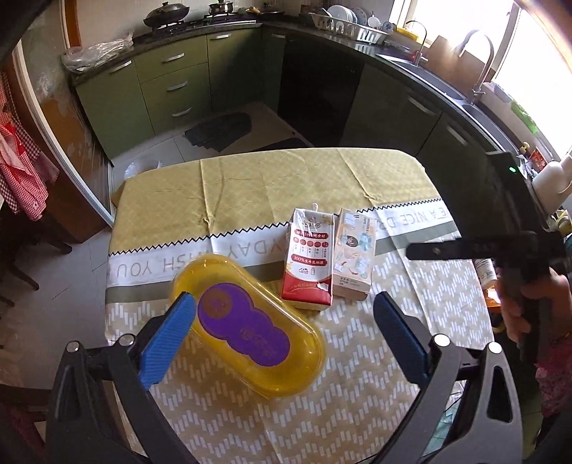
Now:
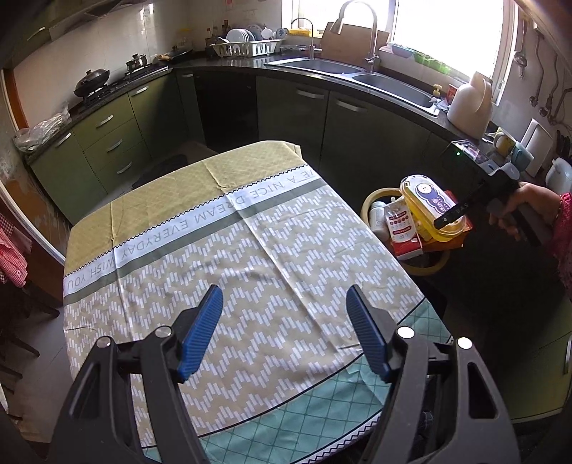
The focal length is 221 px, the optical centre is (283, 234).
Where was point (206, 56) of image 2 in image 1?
[297, 22]
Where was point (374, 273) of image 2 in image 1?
[479, 331]
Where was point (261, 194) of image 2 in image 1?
[410, 222]
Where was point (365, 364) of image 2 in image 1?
[456, 408]
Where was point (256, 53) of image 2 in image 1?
[360, 37]
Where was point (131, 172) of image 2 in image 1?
[187, 118]
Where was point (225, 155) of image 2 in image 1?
[363, 151]
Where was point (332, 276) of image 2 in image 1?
[456, 331]
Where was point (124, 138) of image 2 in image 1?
[190, 81]
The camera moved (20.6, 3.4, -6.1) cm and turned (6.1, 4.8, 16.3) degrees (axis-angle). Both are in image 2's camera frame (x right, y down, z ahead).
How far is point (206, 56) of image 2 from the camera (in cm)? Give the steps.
Match in image 1: (297, 22)
Lens distortion: too large to triangulate
Estimated depth ≈ 119.7 cm
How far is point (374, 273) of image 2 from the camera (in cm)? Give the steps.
Match in image 1: (479, 331)
Lens distortion: too large to triangulate
Estimated depth ≈ 30.1 cm
